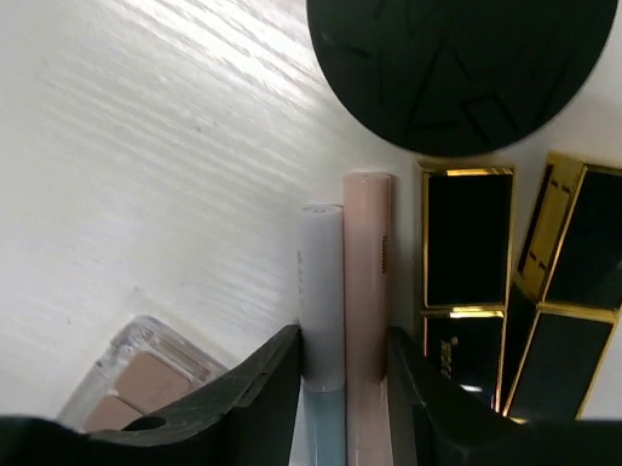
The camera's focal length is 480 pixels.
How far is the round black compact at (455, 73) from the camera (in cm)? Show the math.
Actual size ≈ 5.6 cm
Opposite edges: (323, 73), (589, 73)
Apparent size = 589 - 323 = 266 px
Depth = focal length · actual size / apparent size = 480 · 5.6 / 266 = 10.1 cm
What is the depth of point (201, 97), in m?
0.125
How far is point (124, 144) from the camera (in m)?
0.130
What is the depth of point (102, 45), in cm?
12.1
